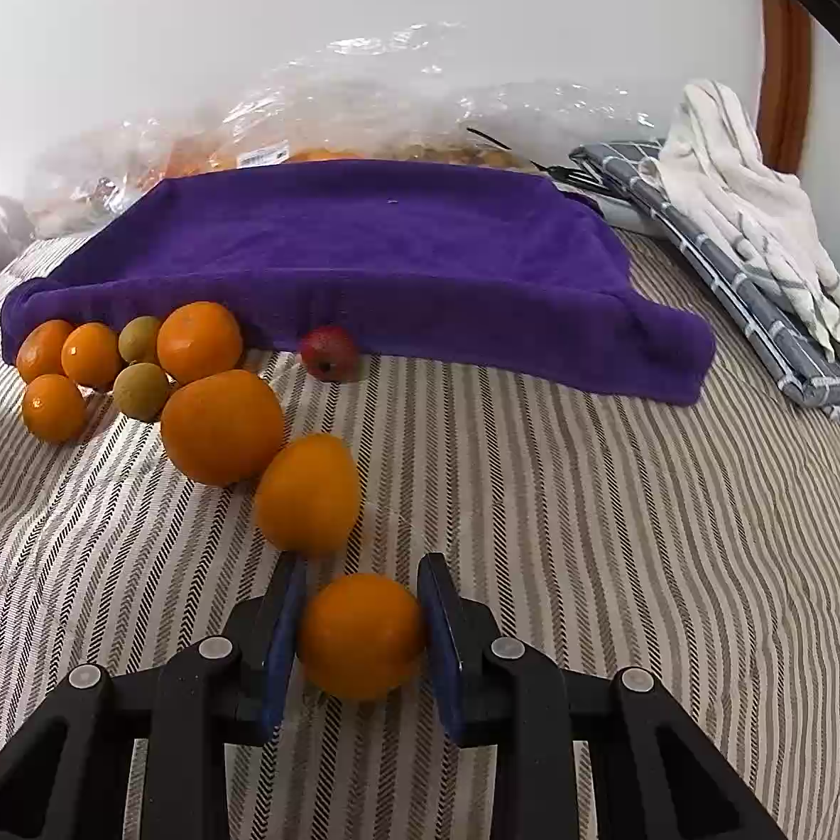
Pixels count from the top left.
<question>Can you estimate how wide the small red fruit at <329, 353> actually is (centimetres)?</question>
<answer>2.5 centimetres</answer>
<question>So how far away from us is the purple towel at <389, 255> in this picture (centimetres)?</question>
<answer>24.6 centimetres</answer>
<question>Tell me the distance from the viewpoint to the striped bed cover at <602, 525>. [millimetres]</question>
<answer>136 millimetres</answer>
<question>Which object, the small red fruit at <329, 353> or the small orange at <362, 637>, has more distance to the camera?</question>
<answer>the small red fruit</answer>
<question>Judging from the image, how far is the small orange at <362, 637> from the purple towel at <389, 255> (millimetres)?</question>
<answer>224 millimetres</answer>
